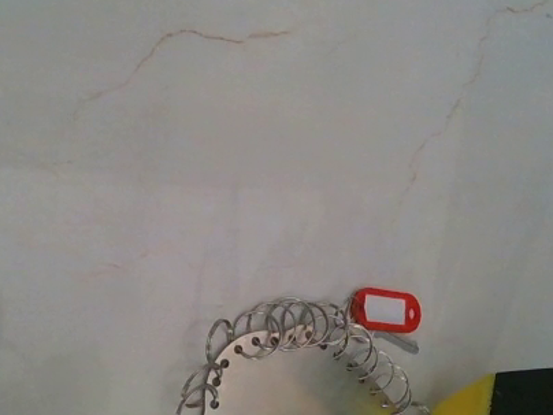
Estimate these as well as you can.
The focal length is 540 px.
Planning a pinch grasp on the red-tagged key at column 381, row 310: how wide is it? Around 0.8 inches
